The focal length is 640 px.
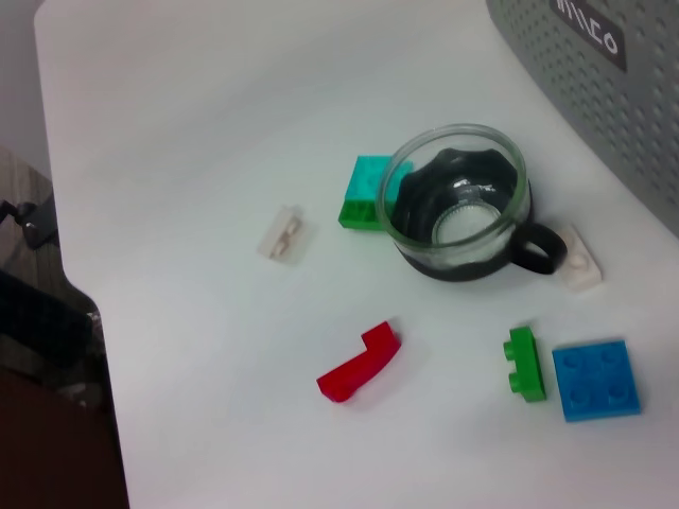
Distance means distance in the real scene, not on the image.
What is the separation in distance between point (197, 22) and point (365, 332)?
14.40 inches

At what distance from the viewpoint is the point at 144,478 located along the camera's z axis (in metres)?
0.366

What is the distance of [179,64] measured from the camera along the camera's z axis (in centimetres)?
55.2

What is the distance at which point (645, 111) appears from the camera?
0.846 ft

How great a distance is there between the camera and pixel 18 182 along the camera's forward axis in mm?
2088

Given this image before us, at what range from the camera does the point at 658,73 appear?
233mm

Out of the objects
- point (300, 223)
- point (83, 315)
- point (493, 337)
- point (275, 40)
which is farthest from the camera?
point (83, 315)

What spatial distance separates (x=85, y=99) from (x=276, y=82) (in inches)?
8.07

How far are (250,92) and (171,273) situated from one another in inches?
6.15

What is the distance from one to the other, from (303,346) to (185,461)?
91 millimetres

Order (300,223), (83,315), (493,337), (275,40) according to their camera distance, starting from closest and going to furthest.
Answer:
(493,337), (300,223), (275,40), (83,315)

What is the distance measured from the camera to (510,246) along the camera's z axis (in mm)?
325

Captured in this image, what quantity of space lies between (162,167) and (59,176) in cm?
11.0

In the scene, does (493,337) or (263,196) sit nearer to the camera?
(493,337)

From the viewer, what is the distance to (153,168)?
500mm

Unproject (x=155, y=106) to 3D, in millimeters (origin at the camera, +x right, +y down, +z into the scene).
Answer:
(-158, -126, 536)

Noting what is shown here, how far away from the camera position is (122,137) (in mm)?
534

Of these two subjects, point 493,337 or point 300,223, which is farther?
point 300,223

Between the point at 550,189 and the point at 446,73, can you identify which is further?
the point at 446,73

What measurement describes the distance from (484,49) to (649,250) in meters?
0.179

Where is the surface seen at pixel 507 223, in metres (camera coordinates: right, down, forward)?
(0.078, -0.017, 0.311)

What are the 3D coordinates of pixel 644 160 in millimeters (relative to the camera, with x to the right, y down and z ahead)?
(131, -43, 285)

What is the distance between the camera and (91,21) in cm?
64.7
